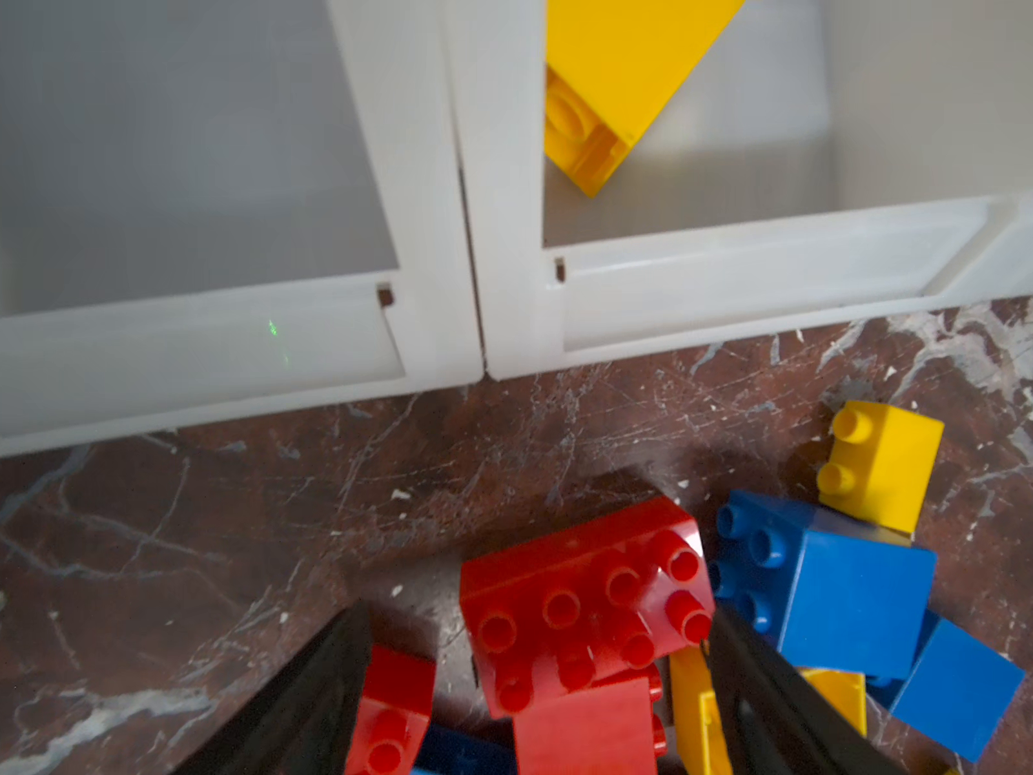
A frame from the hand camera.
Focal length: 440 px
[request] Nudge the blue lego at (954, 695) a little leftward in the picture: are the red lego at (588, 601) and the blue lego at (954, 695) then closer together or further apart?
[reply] Closer together
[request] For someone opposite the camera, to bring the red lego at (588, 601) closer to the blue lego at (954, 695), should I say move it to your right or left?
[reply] Left
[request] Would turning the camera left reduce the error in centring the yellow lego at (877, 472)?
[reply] No
